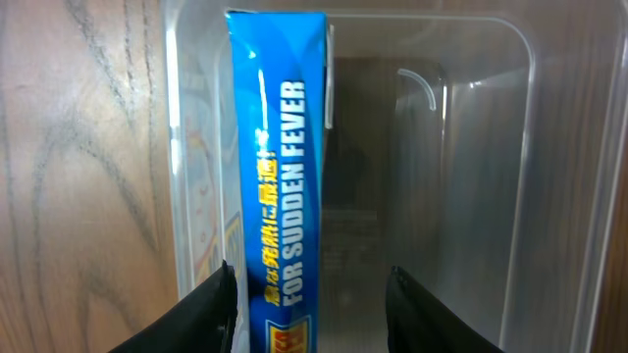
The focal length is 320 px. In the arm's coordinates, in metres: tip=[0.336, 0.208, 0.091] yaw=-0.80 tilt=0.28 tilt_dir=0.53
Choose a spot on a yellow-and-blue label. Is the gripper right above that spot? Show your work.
Yellow-and-blue label: at (282, 170)
Where the gripper would land: (300, 205)
Offset right in the picture ≈ -0.008 m
Offset up in the picture ≈ 0.038 m
Picture right, in the arm's axes = (cos(yaw), sin(yaw)) = (cos(-0.80), sin(-0.80)) = (0.697, -0.717)
Picture up, in the arm's axes = (-sin(yaw), cos(yaw)) = (0.717, 0.697)
Move = offset right * picture right + offset up * picture up = -0.008 * (0.697, -0.717) + 0.038 * (0.717, 0.697) = (0.022, 0.032) m
Target = tip + move = (0.336, 0.208) + (0.022, 0.032) = (0.358, 0.240) m
Distance to move = sqrt(0.022^2 + 0.032^2) = 0.039 m
Lined up (within 0.02 m)? 0.039 >= 0.02, so no
